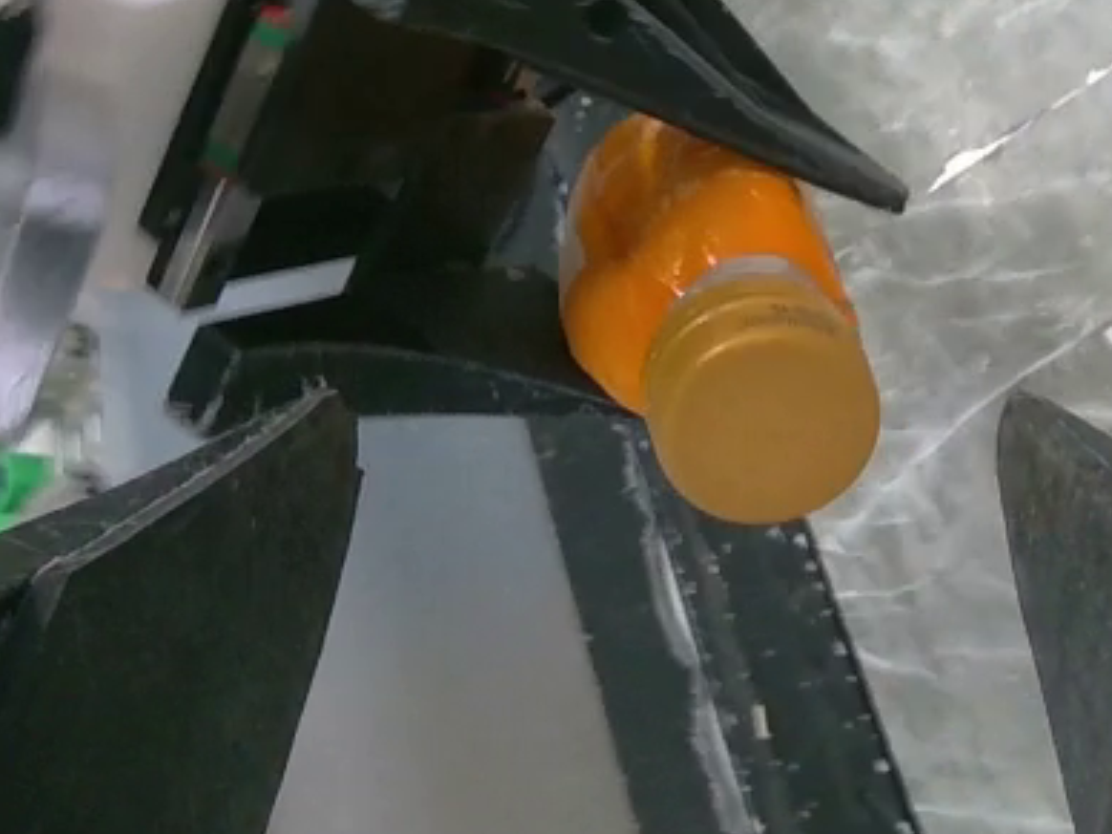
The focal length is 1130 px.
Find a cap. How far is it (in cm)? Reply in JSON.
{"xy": [763, 402], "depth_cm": 18.9}
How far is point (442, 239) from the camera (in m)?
0.249
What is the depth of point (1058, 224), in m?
0.389
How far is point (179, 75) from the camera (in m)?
0.176
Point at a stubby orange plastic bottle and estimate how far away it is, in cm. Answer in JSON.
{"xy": [706, 308], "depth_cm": 19.5}
